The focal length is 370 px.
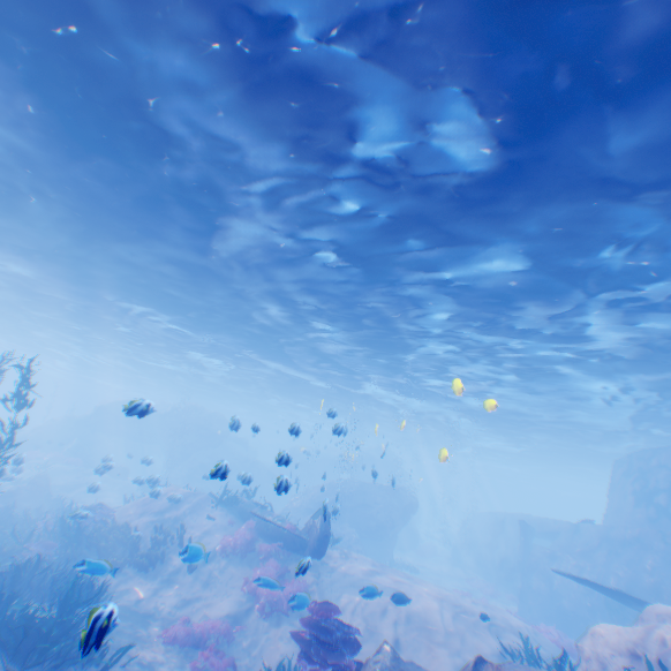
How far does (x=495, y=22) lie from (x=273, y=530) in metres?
18.2

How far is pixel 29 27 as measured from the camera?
289 inches

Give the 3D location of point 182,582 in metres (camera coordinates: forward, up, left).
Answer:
(13.79, -9.41, 5.83)

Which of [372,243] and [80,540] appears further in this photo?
[80,540]

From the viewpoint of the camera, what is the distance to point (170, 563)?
1471 centimetres

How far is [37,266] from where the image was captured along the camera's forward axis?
19216 millimetres

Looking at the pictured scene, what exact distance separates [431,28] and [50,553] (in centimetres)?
2028

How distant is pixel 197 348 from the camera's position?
28789mm

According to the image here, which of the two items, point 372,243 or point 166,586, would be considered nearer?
point 372,243

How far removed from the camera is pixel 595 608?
19.4 m

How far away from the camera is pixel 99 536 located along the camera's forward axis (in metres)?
15.6

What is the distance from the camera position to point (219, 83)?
25.4 ft

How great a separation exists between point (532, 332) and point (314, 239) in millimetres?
9966

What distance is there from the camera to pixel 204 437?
38.7 metres

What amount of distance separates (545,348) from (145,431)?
3912 cm

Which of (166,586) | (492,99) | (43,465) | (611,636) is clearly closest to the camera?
(492,99)

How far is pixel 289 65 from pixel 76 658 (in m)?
13.1

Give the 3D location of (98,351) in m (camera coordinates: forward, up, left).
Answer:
(37.56, -1.63, 24.60)

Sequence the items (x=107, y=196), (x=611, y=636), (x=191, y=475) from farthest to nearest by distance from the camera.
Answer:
(x=191, y=475) → (x=107, y=196) → (x=611, y=636)

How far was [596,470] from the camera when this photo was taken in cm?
4719

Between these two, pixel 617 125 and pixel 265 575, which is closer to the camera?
pixel 617 125

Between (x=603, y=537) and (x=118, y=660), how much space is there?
25.0m

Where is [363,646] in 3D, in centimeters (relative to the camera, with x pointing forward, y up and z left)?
(1087, -922, -82)
